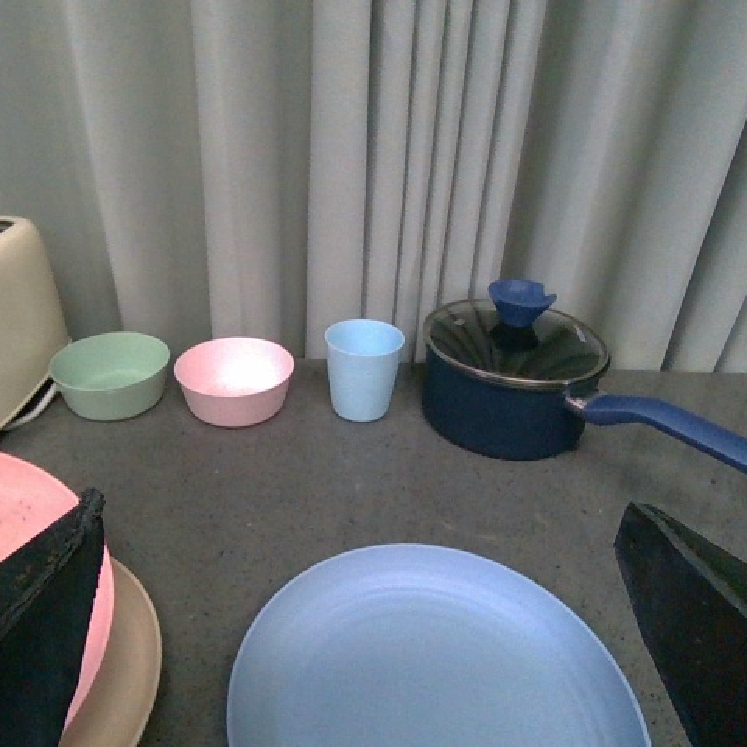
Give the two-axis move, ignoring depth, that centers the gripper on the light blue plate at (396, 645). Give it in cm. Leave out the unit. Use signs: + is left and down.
-4.8, +26.5
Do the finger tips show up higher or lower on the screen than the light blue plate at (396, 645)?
higher
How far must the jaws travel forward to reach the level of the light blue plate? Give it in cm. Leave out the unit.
17.5
